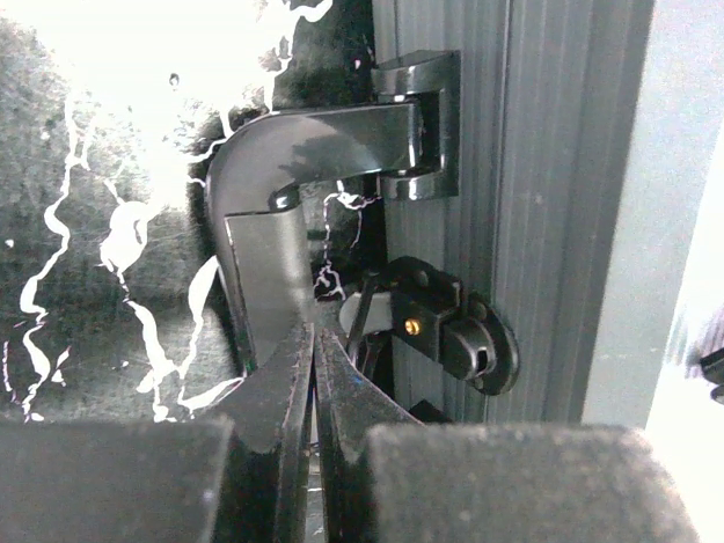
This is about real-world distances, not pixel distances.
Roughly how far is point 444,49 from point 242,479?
0.12 m

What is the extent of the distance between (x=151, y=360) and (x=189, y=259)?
0.04m

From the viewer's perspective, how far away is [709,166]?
9.7 cm

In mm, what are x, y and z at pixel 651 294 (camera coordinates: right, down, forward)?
(61, 5, 110)

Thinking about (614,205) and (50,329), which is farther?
(50,329)

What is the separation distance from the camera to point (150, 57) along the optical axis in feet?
0.41

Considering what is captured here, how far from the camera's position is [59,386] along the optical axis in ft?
0.46

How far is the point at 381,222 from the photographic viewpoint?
0.19m

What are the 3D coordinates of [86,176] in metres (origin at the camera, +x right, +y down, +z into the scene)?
(-0.072, -0.025, 0.125)

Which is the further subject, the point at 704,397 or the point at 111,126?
the point at 704,397

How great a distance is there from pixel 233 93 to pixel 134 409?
0.10 metres

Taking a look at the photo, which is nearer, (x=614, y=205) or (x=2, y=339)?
(x=614, y=205)

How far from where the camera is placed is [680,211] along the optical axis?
101mm

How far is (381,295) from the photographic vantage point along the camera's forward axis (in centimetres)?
16.5

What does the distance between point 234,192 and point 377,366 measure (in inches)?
3.82

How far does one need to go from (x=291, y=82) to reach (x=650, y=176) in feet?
0.32

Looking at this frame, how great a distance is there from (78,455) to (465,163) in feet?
0.39

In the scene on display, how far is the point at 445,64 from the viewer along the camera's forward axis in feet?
0.40

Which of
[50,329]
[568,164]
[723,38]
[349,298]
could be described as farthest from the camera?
[349,298]

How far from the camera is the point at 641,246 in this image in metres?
0.10

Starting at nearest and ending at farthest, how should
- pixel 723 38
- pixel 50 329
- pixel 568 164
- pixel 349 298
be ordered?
1. pixel 723 38
2. pixel 568 164
3. pixel 50 329
4. pixel 349 298

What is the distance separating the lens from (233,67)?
13.7 cm

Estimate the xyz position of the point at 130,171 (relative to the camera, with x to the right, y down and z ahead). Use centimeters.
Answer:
(-6.3, -2.7, 13.1)
